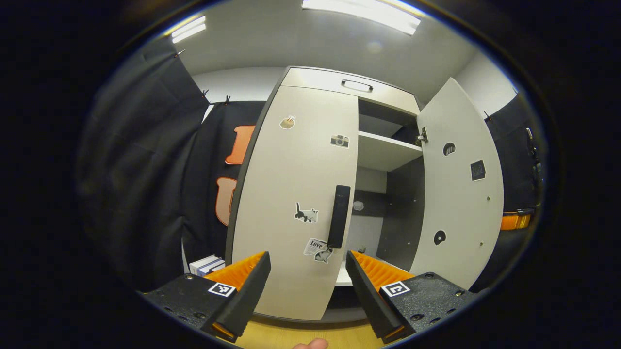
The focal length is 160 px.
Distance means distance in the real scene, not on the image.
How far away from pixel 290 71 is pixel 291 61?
1744mm

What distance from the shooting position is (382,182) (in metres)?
0.705

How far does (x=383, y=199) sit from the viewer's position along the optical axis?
67.8 cm

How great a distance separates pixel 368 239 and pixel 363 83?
2.569 feet

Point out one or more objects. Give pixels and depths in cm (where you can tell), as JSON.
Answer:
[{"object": "black upright handle", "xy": [338, 215], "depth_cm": 29.6}, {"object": "yellow floor", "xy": [291, 337]}, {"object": "white shelf", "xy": [383, 152], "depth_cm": 49.7}]

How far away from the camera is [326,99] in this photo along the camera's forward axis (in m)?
0.421

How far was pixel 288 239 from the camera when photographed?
1.024ft

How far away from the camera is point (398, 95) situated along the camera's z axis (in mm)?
459

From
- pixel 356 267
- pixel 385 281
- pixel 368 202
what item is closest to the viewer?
pixel 385 281

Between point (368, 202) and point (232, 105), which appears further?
point (232, 105)

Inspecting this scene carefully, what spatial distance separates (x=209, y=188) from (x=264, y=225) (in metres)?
0.769

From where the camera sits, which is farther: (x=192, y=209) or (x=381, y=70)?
(x=381, y=70)

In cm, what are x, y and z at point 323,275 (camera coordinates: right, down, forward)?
(3.4, 26.3, 29.6)

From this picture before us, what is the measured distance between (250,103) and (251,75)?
116.7 centimetres

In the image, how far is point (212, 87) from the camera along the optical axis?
4.978ft

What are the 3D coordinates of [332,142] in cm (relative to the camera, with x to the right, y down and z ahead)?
(5.8, -9.7, 37.6)

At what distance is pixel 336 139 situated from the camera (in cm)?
38.0

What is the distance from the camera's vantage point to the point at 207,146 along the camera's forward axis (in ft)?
2.892
